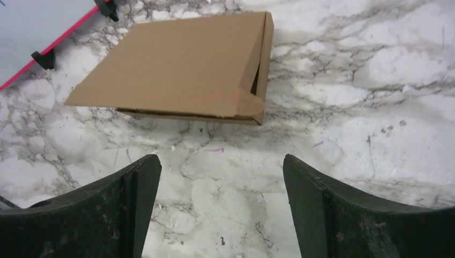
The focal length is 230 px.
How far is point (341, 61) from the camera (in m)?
0.265
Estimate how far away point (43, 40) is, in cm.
39.8
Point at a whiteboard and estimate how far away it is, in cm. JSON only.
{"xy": [35, 20], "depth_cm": 38.1}
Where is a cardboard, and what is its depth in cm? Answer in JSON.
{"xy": [184, 71], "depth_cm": 23.4}
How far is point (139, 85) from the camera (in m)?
0.236
